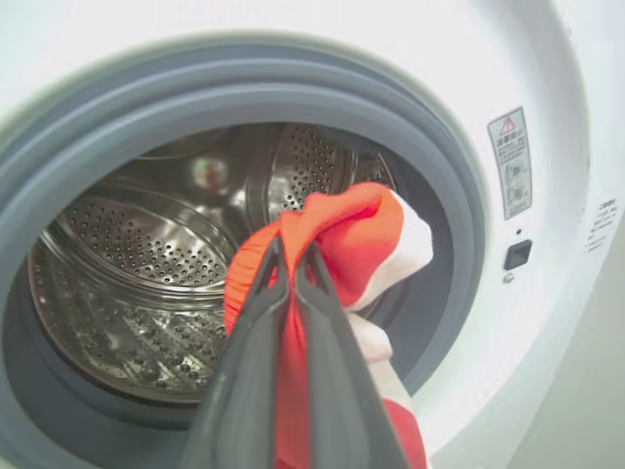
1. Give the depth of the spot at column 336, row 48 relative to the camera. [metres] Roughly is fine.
That's 0.14 m.
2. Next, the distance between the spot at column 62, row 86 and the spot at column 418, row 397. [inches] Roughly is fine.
Roughly 14 in.
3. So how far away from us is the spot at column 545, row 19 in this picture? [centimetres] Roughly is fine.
I'd say 15 cm.
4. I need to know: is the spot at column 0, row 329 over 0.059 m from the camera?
Yep
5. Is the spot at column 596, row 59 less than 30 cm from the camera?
Yep
